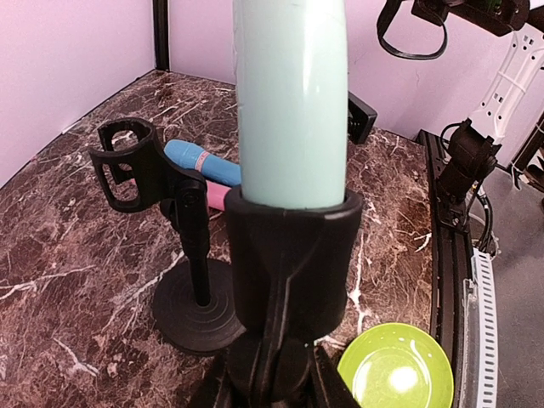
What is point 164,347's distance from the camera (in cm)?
26.9

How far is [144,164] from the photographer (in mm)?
143

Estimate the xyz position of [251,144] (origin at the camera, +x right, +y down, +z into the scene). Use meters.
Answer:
(-0.004, -0.016, 0.077)

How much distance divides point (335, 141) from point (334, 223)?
22 mm

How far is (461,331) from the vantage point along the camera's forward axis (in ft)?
0.984

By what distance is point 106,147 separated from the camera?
0.499 ft

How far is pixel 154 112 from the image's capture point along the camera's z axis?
0.547m

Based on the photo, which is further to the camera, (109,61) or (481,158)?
(109,61)

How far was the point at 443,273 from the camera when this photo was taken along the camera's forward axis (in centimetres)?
36.4

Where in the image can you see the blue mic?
(200, 161)

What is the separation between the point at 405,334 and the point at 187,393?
0.245 metres

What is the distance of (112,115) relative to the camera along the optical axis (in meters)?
0.530

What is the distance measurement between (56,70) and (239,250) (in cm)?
60.2

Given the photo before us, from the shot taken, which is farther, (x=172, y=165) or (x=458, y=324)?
(x=458, y=324)

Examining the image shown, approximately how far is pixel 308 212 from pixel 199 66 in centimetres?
78.6

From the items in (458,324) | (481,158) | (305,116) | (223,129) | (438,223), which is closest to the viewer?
(305,116)

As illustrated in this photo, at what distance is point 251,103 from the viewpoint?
0.239 feet

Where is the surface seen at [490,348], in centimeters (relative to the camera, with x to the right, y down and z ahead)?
(30.8, 19.6, 28.3)
